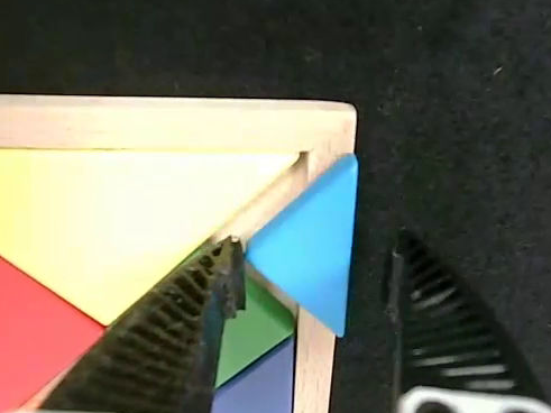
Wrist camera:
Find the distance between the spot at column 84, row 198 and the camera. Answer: 0.129 metres
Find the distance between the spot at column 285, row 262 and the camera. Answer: 0.128 metres
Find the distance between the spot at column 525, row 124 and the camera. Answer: 0.125 metres
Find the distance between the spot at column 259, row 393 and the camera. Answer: 0.149 metres
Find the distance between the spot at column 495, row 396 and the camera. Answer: 0.080 metres
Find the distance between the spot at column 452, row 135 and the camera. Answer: 0.126 metres
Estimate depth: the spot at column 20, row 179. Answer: 0.127 metres
